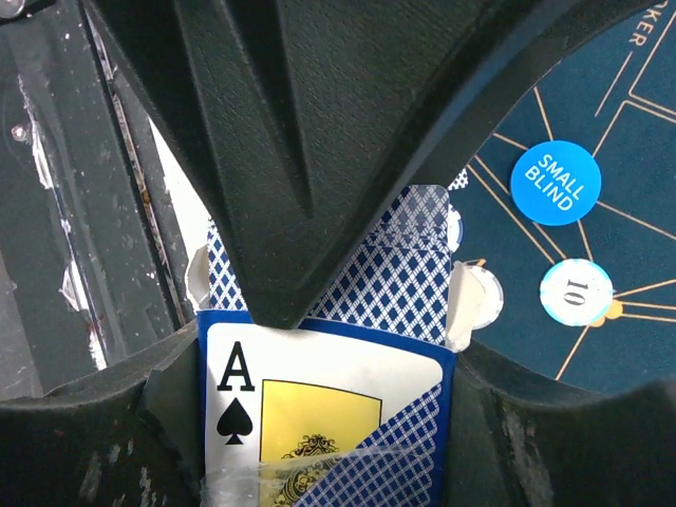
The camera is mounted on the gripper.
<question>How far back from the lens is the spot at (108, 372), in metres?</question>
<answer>0.086 m</answer>
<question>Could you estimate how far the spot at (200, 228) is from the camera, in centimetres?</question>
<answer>29.6 cm</answer>
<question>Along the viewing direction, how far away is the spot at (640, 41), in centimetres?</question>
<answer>23.8 cm</answer>
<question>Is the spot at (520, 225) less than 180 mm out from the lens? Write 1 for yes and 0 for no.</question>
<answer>0</answer>
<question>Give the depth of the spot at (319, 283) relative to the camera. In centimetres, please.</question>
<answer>8.4 cm</answer>
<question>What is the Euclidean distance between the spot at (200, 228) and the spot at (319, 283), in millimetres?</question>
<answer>235 mm</answer>
